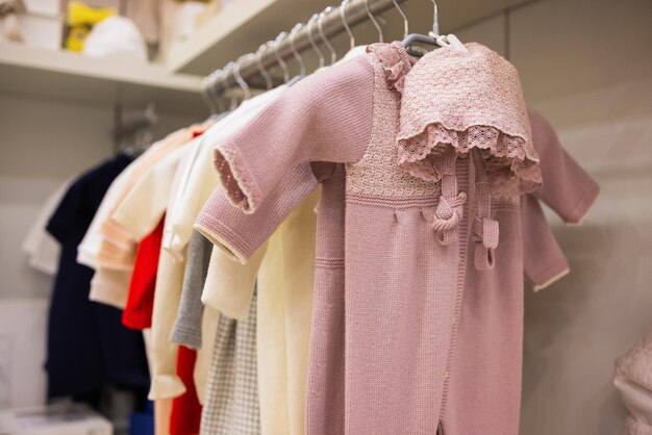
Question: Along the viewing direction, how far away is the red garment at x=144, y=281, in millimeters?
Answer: Around 1325 mm

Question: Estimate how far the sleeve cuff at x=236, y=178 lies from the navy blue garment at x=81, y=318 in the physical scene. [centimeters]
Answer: Around 87.9 cm

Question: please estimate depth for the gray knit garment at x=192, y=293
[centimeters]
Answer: Around 119.1 cm

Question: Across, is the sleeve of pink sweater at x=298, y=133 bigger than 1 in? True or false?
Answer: True

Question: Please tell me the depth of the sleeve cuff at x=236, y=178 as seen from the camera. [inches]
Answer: Around 38.8 in

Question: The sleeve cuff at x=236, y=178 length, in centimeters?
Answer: Around 7.0 cm

